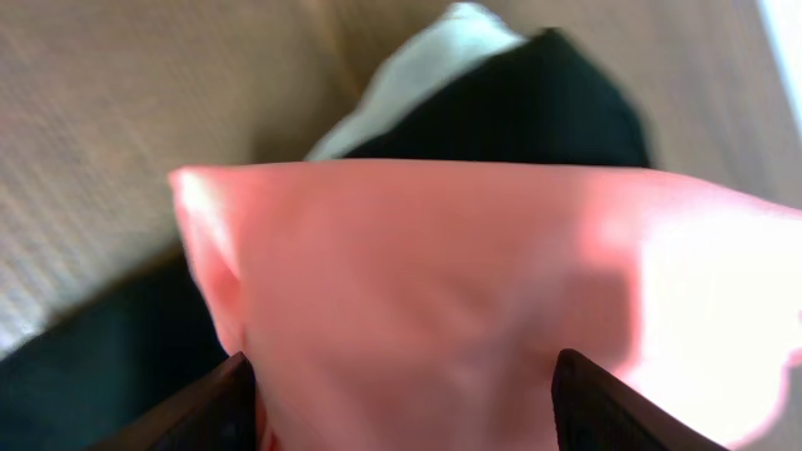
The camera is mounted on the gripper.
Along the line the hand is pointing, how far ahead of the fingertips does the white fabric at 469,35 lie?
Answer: around 4.9 in
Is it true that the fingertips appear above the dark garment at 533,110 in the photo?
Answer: no
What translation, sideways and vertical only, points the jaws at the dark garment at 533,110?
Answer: right by 1.8 in and up by 1.8 in
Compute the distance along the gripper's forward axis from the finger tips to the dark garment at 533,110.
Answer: around 3.0 in
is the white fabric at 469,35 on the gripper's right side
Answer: yes
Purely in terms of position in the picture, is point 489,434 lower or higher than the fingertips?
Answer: lower
